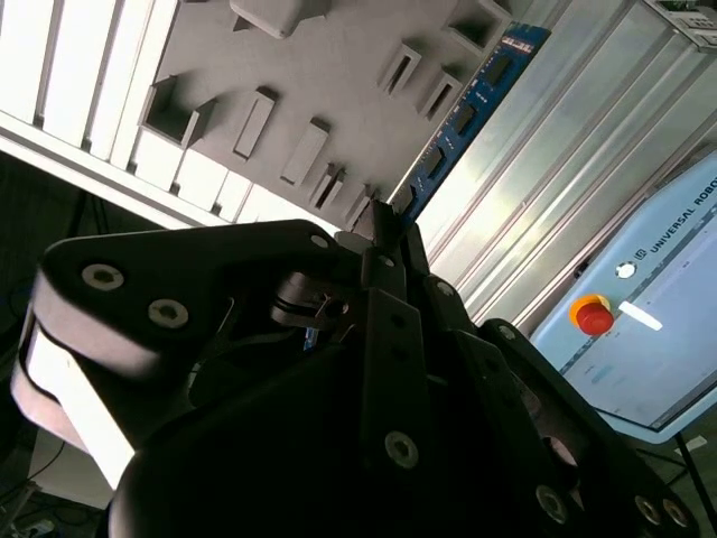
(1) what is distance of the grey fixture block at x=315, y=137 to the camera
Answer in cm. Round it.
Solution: Close to 35 centimetres.
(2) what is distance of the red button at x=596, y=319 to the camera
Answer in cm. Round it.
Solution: Close to 39 centimetres.
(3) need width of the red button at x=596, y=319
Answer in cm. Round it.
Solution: I'd estimate 3 centimetres.
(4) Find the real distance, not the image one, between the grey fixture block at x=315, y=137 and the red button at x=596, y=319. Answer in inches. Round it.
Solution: approx 11 inches
